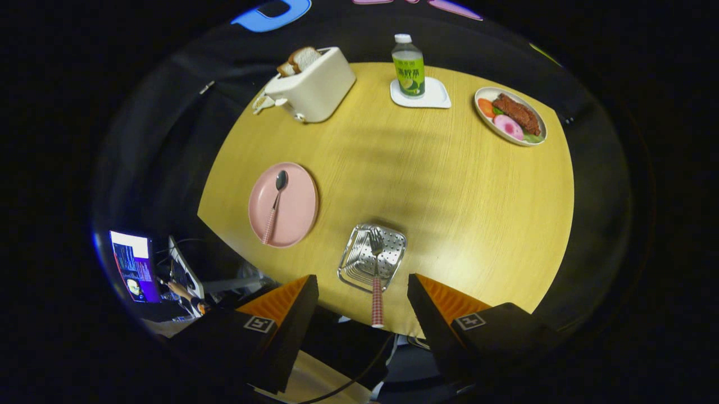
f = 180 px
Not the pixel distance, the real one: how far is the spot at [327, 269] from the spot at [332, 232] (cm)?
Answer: 8.8 centimeters
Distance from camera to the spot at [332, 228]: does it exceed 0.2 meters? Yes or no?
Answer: yes
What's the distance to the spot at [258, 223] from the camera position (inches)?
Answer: 15.8 inches
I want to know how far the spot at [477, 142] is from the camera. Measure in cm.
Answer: 30.2 centimeters
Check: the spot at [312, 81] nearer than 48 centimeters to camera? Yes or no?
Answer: yes
